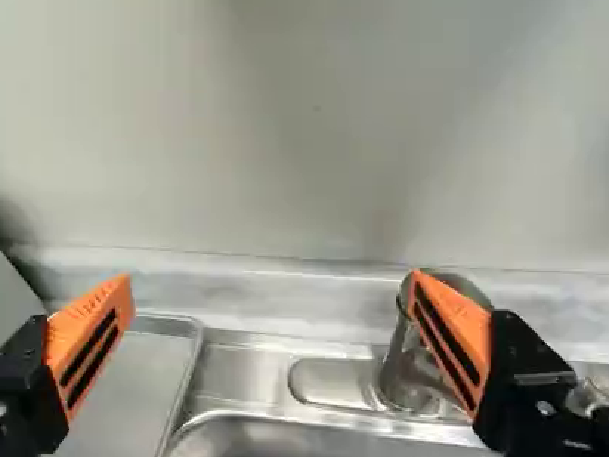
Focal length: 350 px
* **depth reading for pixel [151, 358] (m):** 0.462
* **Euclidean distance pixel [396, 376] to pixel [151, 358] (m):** 0.306
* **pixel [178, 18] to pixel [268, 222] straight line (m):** 0.234
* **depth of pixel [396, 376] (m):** 0.383
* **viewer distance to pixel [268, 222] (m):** 0.426
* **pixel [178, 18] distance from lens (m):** 0.276
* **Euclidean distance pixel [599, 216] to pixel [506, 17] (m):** 0.239
